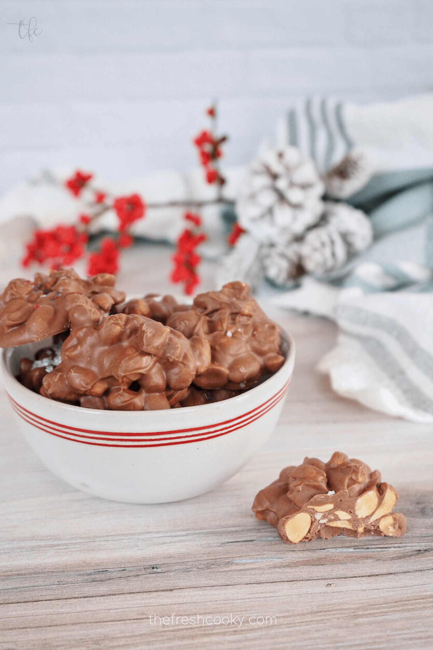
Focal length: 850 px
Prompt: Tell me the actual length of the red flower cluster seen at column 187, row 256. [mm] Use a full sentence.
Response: At its longest, the red flower cluster seen at column 187, row 256 measures roughly 50 millimeters.

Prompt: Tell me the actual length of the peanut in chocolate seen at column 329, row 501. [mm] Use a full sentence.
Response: At its longest, the peanut in chocolate seen at column 329, row 501 measures roughly 48 millimeters.

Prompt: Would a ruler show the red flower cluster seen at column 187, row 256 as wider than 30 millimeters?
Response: nope

